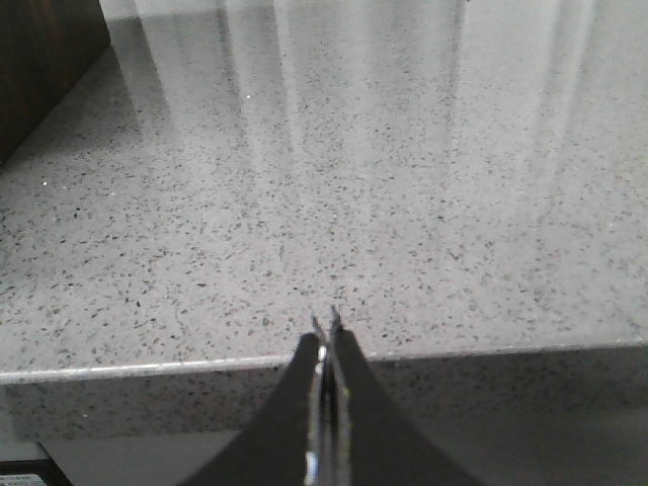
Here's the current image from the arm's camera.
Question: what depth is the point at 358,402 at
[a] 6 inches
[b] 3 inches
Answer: b

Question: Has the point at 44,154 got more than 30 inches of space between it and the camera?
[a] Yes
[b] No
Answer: b

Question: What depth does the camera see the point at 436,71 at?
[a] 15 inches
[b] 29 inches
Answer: a

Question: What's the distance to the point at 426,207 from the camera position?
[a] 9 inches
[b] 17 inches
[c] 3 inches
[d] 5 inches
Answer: a

